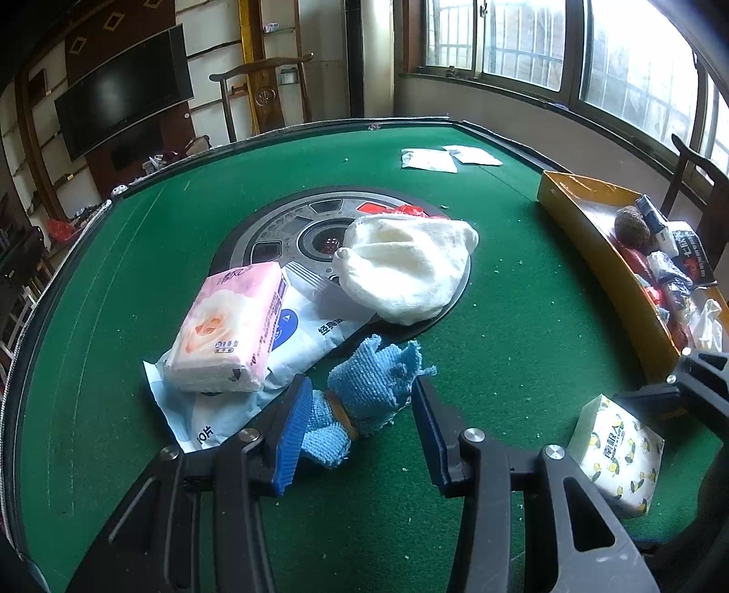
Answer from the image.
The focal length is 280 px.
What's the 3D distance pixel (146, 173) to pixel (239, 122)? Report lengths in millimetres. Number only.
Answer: 894
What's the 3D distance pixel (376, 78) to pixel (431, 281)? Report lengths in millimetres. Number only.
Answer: 2069
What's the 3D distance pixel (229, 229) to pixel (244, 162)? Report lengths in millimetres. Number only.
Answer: 239
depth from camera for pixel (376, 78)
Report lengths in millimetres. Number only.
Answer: 1479
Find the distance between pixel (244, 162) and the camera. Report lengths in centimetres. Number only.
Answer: 42.2
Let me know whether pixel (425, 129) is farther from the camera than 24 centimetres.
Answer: yes
